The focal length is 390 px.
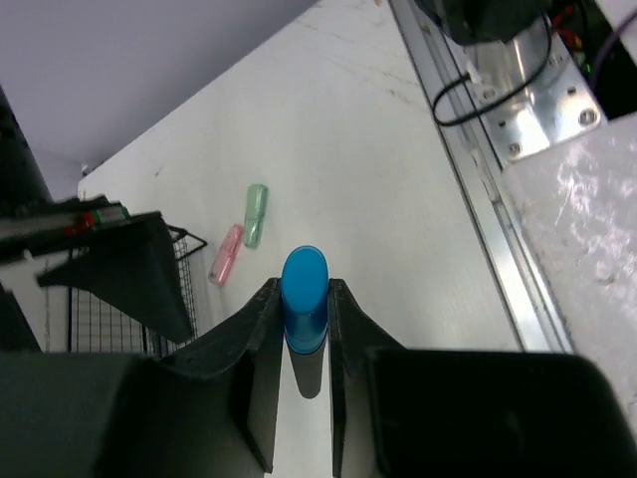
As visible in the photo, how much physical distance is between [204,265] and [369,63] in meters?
0.35

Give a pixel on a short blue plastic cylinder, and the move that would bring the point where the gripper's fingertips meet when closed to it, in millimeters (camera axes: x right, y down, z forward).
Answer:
(304, 300), offset (0, 1, -26)

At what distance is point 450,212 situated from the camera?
383mm

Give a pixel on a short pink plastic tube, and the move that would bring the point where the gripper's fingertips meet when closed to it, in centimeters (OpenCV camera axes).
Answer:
(227, 254), offset (-11.9, -0.3, 36.8)

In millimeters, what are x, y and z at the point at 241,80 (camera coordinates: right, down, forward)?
(-123, -253, 597)

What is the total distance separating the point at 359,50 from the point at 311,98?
0.08m

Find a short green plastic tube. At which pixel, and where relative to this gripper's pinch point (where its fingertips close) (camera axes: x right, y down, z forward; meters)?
(256, 213), offset (-0.079, -0.056, 0.359)

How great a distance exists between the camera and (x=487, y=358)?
0.03 metres

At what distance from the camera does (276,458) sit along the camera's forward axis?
0.43 meters

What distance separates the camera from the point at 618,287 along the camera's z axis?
0.970ft

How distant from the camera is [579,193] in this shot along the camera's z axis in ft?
1.06

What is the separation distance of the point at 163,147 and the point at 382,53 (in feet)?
1.33

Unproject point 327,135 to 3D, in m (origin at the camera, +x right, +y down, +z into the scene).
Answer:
(0.008, -0.134, 0.484)

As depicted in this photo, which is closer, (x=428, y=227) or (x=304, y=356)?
(x=304, y=356)

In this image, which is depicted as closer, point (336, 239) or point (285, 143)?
point (336, 239)

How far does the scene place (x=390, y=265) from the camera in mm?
404

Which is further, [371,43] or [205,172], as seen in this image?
[205,172]

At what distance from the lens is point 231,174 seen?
56.2 cm

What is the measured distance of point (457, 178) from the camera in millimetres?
388

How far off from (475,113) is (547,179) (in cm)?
9.2
